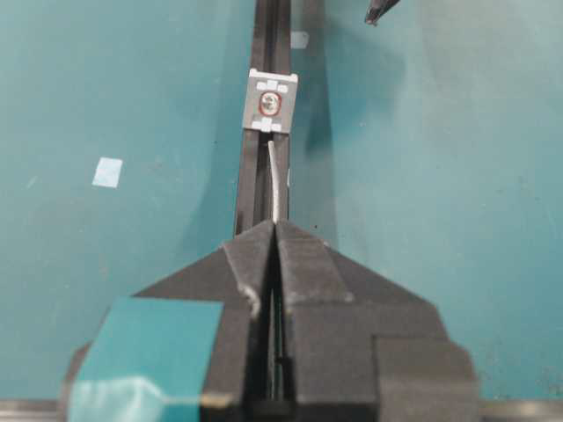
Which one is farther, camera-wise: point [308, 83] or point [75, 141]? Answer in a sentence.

Point [308, 83] is more distant.

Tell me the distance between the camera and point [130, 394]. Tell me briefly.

Approximately 7.8 cm.

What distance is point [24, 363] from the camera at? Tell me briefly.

Depth: 19.9 cm.

